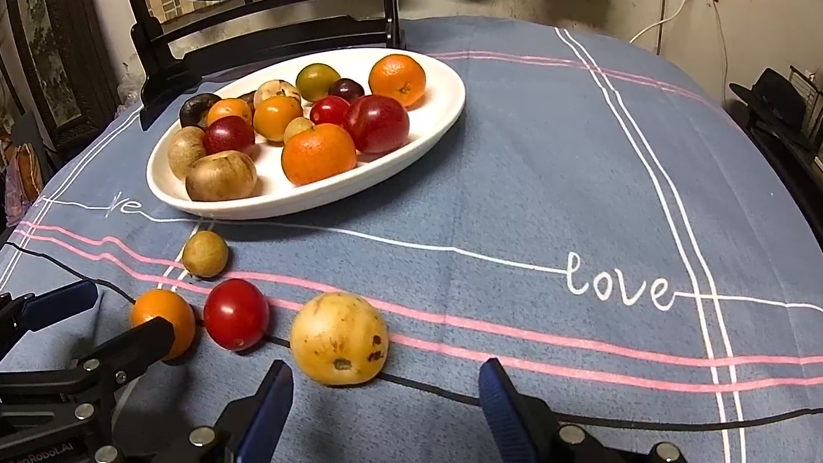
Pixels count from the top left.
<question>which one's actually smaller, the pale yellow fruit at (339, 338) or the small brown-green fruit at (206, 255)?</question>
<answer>the small brown-green fruit</answer>
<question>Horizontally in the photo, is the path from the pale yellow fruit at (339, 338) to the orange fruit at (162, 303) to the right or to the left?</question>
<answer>left</answer>
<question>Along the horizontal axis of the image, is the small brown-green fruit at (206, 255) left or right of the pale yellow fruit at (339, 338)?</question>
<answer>left</answer>
